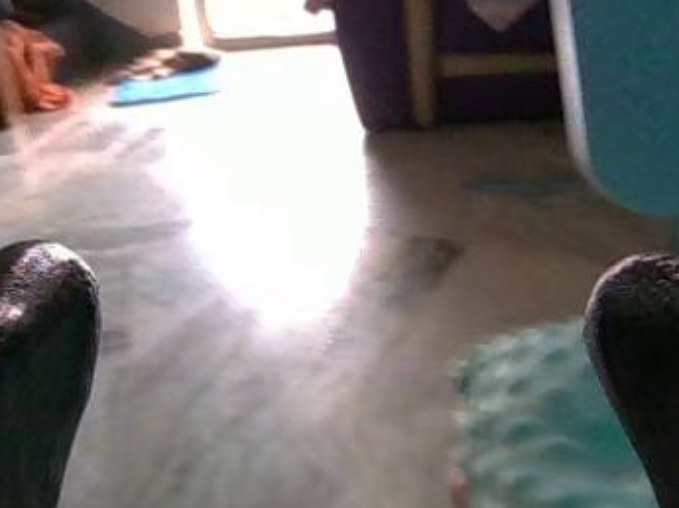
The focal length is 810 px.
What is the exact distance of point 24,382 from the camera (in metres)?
0.07

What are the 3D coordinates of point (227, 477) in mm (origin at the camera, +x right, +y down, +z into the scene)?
(-133, 264, 945)

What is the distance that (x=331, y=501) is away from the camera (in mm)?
898

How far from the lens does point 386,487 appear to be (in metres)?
0.91

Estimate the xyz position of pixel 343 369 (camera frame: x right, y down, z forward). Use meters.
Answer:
(0.005, 0.160, 1.120)

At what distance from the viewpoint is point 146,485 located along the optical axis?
941mm

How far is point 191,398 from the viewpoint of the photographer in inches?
42.73

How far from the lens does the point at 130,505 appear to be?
0.91m

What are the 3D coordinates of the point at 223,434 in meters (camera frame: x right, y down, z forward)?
(-0.148, 0.229, 1.015)

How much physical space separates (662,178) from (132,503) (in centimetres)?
73.2

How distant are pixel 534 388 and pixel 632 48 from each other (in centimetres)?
17.0

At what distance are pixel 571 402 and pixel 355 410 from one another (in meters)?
0.75

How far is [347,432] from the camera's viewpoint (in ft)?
3.28

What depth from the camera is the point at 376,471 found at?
0.93 meters

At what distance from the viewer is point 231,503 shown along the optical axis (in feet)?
2.97
